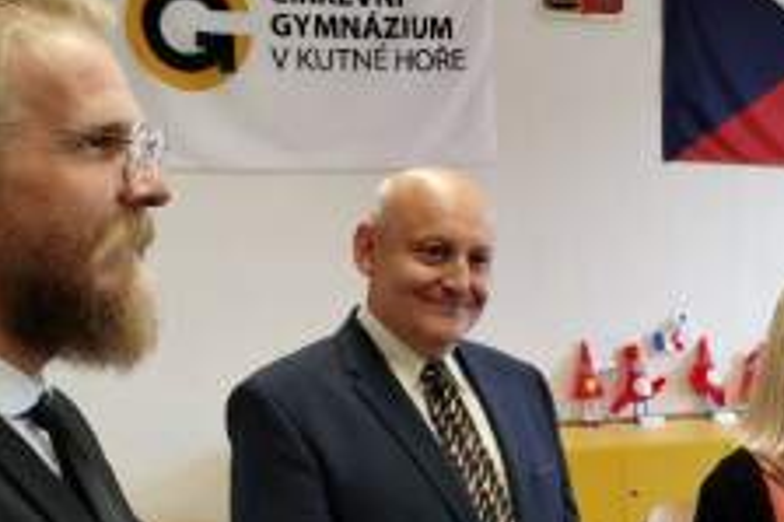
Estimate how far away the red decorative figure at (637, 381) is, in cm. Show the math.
Endpoints: (635, 340), (635, 421)
True size ≈ 30.8 cm
Size in the image = 421 - 340 = 81 px
Focal length ≈ 1300 px
Distance from the camera = focal length · true size / size in the image = 1300 · 30.8 / 81 = 494.3 cm
